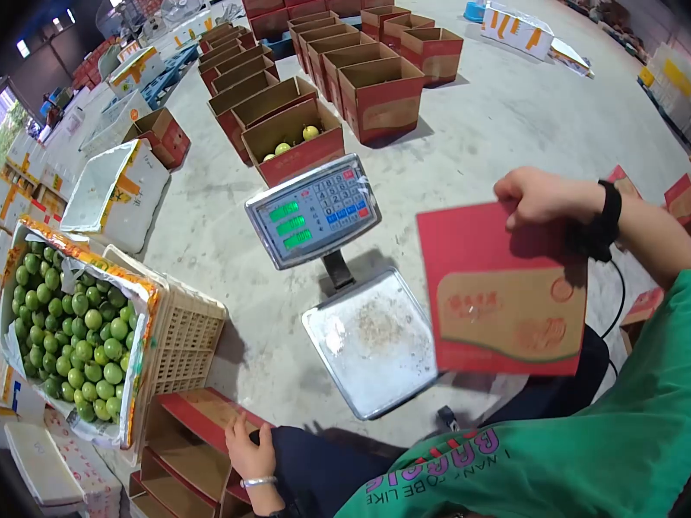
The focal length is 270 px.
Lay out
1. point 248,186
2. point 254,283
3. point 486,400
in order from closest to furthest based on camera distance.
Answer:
point 486,400 → point 254,283 → point 248,186

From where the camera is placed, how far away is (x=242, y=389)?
730 mm

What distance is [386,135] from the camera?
0.97 m

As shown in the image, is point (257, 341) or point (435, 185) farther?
point (435, 185)

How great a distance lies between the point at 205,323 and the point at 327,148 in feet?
2.09

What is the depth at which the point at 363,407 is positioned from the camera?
1.978ft

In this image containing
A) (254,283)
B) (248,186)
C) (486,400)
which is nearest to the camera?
(486,400)

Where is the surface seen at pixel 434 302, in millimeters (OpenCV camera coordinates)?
(145, 71, 414)

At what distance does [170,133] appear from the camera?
100.4 cm

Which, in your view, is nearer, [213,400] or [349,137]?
[213,400]

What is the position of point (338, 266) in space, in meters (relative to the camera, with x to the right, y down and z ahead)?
(-0.021, 0.023, 0.771)

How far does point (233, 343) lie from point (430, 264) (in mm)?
693

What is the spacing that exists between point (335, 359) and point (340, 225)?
0.36m

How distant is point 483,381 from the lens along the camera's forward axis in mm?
658

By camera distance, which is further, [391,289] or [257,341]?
[257,341]

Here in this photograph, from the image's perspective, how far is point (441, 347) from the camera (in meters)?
0.41

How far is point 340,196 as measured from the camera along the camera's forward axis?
503mm

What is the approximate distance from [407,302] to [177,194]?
1083 millimetres

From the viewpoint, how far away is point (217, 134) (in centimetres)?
117.8

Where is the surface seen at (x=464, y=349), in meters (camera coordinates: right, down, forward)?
(0.192, 0.146, 0.381)

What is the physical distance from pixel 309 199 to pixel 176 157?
1058 mm

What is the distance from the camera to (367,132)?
0.96 metres

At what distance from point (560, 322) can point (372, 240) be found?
2.124 feet
